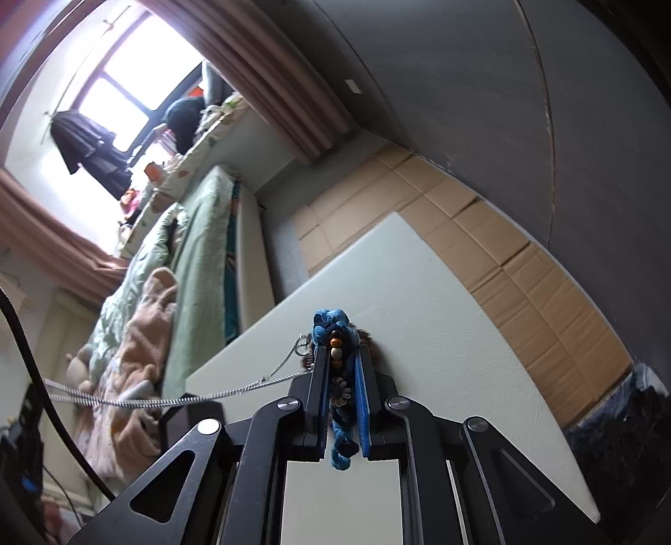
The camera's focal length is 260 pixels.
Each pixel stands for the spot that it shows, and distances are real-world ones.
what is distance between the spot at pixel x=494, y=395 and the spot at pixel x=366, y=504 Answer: Just about 13.2 cm.
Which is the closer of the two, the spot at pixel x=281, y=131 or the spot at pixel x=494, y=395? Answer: That's the spot at pixel x=494, y=395.
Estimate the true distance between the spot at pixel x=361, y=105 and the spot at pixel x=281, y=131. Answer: Around 47.4 cm.
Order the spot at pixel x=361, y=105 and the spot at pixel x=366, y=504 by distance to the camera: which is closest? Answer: That would be the spot at pixel x=366, y=504.
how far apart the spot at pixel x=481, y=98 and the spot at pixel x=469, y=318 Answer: Best guess: 51.8 cm.
